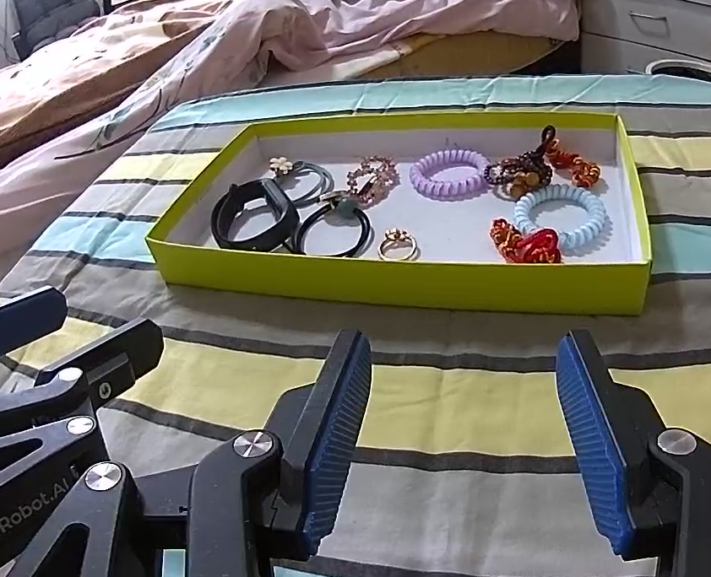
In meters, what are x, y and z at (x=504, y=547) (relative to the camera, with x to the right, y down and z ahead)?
(0.048, 0.095, 0.165)

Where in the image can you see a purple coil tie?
(452, 174)

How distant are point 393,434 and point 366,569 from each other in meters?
0.061

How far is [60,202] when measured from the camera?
2.167 feet

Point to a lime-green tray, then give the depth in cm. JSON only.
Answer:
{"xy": [397, 282], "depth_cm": 24.8}

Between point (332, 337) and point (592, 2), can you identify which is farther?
point (592, 2)

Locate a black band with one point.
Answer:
[253,216]

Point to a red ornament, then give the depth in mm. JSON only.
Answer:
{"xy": [528, 244], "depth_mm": 256}

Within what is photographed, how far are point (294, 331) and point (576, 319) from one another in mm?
141

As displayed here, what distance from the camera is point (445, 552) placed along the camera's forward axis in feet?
0.554

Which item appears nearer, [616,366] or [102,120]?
[616,366]

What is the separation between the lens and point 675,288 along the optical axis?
22.3 cm

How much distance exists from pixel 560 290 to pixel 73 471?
20.4 cm

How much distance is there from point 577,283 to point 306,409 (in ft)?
0.532

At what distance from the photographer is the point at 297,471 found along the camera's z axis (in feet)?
0.268

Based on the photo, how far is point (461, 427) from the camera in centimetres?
20.7

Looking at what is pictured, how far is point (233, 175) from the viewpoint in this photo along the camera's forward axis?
0.380 meters

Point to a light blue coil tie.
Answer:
(563, 218)

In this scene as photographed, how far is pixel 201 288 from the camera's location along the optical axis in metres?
0.307

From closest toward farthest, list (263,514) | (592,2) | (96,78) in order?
(263,514) → (96,78) → (592,2)

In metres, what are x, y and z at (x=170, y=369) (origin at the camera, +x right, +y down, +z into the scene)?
(-0.101, 0.045, 0.267)

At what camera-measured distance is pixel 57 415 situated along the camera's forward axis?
0.122 meters
